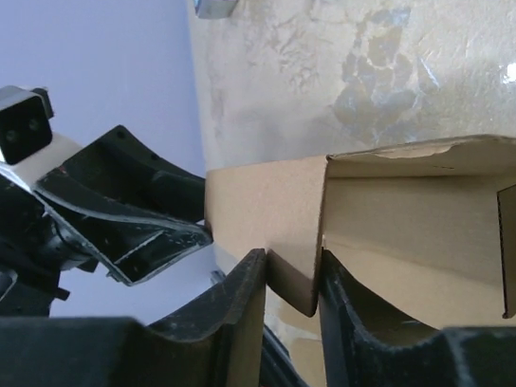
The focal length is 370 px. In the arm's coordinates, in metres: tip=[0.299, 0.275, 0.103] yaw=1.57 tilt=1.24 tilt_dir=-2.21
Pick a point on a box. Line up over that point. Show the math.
Box: pixel (430, 224)
Spot straight below the gripper: (452, 229)
Offset right in the image ≈ -0.015 m
Offset up in the image ≈ -0.002 m
Image right, in the arm's axes = (cos(yaw), sin(yaw)) = (cos(1.57), sin(1.57)) = (0.001, 1.000)
Image up, in the arm's axes = (-sin(yaw), cos(yaw)) = (-1.000, 0.001)
Move = offset right · image right + offset up · image up = -0.015 · (0.001, 1.000) + (-0.002) · (-1.000, 0.001) = (0.002, -0.015) m
Goal = tip + move = (0.299, 0.275) + (0.002, -0.015) = (0.301, 0.260) m
Distance to move = √(0.002² + (-0.015)²) = 0.015 m
Lined up before the move (within 0.02 m)? 0.015 < 0.02, so yes
